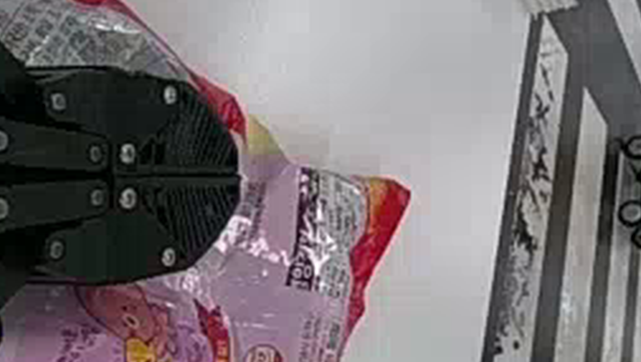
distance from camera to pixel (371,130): 33.3 centimetres
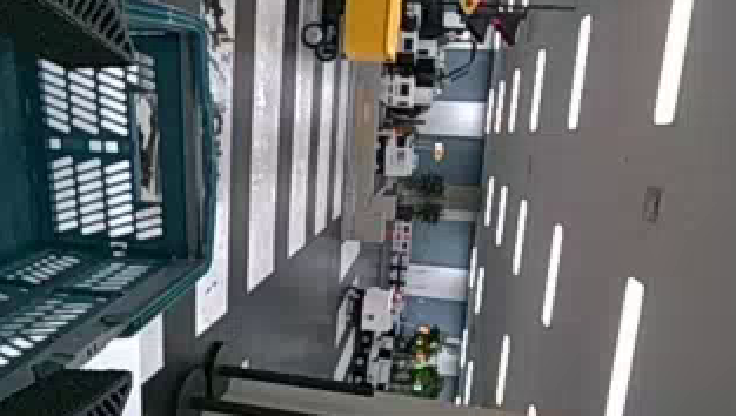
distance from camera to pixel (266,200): 343.8 centimetres
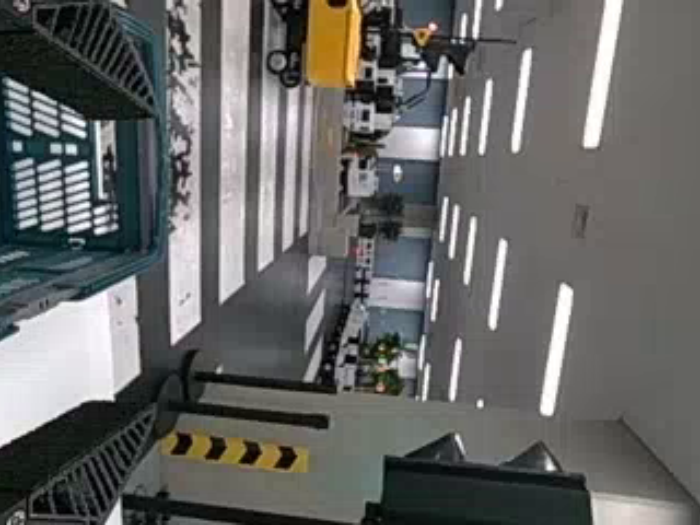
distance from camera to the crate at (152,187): 41.8 centimetres
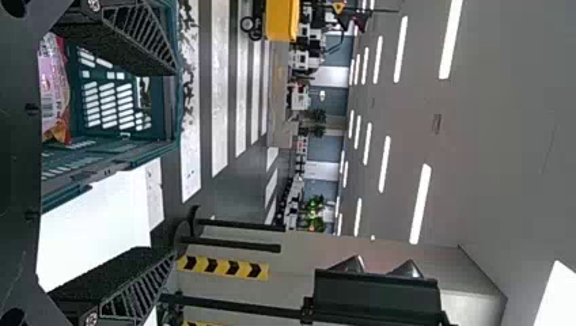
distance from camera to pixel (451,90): 350.8 centimetres
